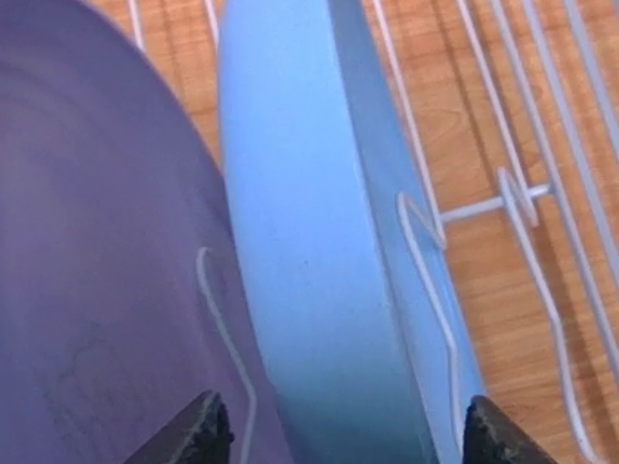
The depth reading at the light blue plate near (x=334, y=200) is 13.3 centimetres.
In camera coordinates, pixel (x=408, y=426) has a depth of 12.6 centimetres.
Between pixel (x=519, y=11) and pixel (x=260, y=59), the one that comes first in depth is pixel (x=260, y=59).
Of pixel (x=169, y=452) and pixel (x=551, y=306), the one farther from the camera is pixel (x=551, y=306).
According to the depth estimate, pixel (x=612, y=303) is 33.0 centimetres from the camera.
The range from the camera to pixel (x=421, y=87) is 37.3 centimetres.
